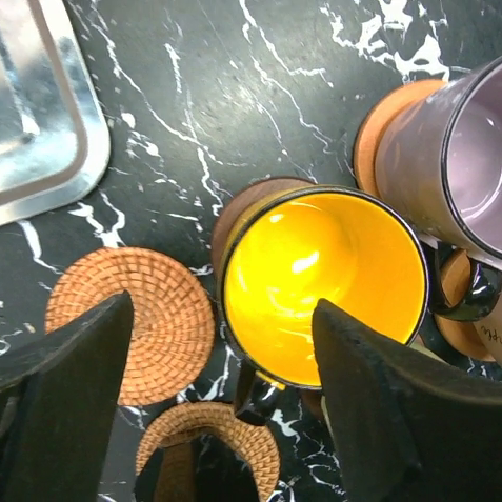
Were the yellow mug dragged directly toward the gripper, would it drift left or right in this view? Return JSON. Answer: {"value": "left"}
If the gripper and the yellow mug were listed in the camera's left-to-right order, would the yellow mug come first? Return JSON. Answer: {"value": "no"}
